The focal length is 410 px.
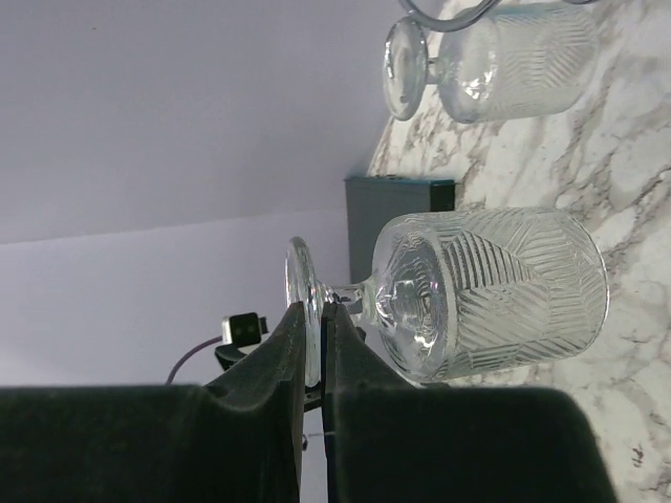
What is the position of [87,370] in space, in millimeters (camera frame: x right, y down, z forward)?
(-559, 258, 905)

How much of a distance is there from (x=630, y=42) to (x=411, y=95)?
248 millimetres

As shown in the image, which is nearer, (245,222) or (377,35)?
(377,35)

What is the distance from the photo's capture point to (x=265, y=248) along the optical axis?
1.089 metres

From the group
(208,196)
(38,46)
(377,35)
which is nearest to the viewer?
(38,46)

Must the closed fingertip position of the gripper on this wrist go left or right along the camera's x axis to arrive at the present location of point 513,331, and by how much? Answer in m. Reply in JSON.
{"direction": "right", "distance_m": 0.066}

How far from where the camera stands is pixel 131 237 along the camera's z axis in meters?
1.028

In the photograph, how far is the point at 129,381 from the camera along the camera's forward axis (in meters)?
0.910

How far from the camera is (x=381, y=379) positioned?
0.077m

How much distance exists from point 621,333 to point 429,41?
0.334 m

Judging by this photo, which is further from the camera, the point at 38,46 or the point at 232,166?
the point at 232,166

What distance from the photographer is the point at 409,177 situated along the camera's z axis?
31.07 inches

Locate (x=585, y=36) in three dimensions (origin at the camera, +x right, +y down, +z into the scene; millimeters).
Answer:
(144, -127, 236)

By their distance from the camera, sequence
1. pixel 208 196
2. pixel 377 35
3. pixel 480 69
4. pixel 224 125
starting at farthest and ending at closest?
pixel 208 196
pixel 224 125
pixel 377 35
pixel 480 69

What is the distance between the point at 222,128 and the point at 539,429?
0.825 m

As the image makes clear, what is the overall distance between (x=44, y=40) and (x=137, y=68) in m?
0.115

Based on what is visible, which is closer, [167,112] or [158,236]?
[167,112]

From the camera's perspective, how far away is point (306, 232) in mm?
1130

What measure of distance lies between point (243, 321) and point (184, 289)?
1.827 ft

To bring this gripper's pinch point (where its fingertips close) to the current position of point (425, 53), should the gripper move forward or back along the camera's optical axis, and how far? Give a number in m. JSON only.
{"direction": "forward", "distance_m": 0.076}

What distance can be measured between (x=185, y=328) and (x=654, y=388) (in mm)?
893

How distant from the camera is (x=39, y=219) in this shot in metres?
0.929

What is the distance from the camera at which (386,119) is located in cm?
86.0

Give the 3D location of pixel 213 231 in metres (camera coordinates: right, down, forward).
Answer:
(-0.329, -0.061, 1.079)

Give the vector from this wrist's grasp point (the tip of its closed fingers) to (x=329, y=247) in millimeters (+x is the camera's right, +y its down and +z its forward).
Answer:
(-19, -38, 976)

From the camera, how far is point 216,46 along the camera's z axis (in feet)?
2.004

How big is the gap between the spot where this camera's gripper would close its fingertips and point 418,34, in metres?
0.168
